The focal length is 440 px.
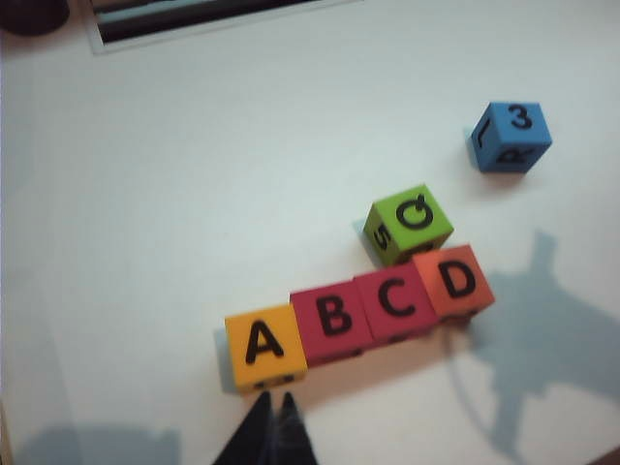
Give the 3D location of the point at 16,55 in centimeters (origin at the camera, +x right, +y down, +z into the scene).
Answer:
(-32.9, -19.5, 47.9)

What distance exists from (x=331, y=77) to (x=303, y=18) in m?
0.100

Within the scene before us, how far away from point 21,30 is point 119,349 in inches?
15.26

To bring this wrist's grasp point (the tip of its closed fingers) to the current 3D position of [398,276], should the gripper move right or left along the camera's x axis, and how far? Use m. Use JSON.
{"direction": "right", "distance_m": 0.072}

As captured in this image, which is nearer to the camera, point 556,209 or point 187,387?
point 187,387

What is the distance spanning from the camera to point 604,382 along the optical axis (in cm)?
36.6

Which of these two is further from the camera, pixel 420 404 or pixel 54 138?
pixel 54 138

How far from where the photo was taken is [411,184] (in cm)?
44.2

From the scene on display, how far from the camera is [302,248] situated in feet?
1.314

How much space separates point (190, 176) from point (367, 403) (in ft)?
0.858

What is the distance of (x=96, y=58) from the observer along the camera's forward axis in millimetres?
486

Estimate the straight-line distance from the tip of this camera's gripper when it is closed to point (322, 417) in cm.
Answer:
26.3

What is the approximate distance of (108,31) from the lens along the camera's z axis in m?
0.508

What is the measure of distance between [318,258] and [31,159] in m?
0.290

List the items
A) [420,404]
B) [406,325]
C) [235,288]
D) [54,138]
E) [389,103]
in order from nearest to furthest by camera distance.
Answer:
1. [406,325]
2. [420,404]
3. [235,288]
4. [54,138]
5. [389,103]

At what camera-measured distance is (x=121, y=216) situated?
1.318 ft

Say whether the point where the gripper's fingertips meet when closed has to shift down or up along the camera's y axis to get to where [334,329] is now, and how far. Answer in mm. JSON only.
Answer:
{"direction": "down", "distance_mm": 32}

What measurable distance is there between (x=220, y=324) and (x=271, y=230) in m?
0.097

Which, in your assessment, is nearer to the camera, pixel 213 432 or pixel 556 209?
pixel 213 432

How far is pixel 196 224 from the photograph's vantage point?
0.404 m

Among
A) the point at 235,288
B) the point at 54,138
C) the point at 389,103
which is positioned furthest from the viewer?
the point at 389,103

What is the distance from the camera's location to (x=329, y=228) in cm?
41.3

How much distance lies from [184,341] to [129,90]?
28.0cm

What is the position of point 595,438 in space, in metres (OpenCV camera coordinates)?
(0.217, 0.160, 0.344)

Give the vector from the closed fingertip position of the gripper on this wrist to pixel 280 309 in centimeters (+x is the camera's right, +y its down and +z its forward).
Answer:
(-1.8, 1.8, 22.6)

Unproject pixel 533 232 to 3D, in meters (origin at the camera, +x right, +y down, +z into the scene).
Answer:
(0.208, -0.002, 0.428)

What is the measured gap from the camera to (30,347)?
345 millimetres
